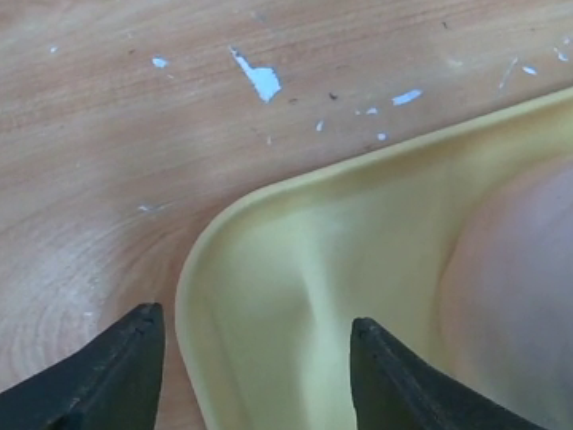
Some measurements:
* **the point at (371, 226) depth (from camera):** 17.8 cm.
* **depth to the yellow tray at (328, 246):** 17.6 cm.
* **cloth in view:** False.
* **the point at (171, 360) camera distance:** 17.2 cm.
